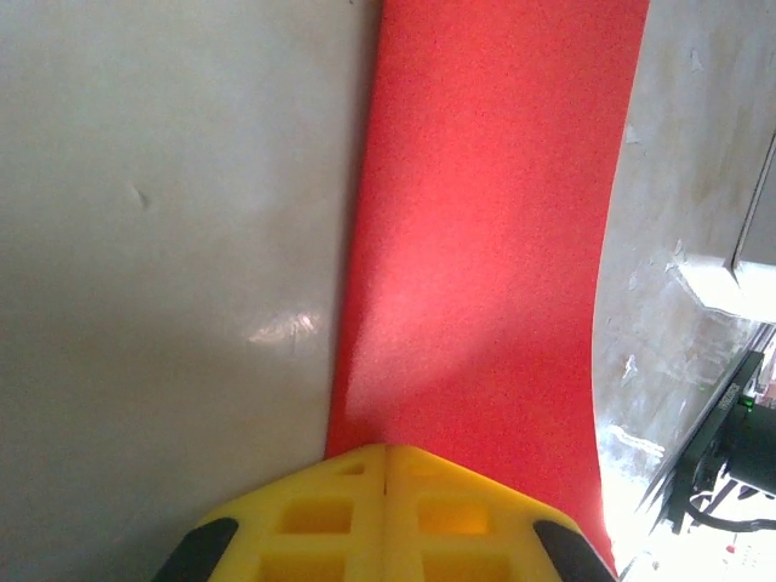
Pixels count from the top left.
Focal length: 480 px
Prompt: What forward distance along the approach axis separates the fingertips from the red paper sheet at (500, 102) in inches?
Response: 1.2

Prompt: teleop check: sideways distance from claw to the red paper sheet in inches?
Response: 0.9 right

Prompt: My camera shows the red paper sheet; should I move up or down in this frame to point straight at it?
Response: up

